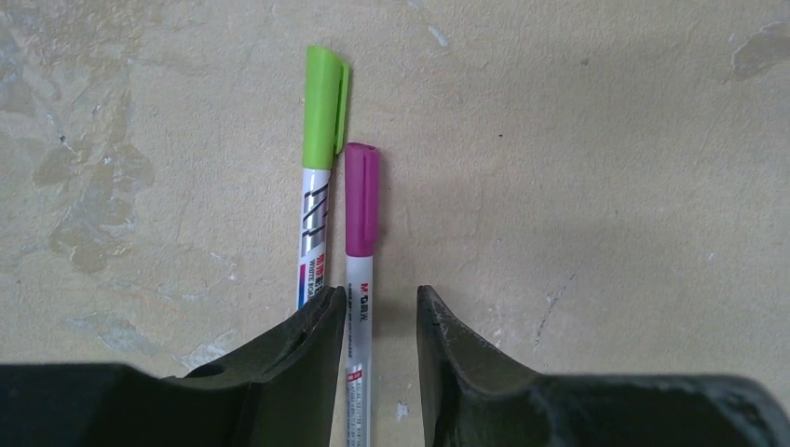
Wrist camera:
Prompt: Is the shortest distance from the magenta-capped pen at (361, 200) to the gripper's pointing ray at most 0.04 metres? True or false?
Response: true

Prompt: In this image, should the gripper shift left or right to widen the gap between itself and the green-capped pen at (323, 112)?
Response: right

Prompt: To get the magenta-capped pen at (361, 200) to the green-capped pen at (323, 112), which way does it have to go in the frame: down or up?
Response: up

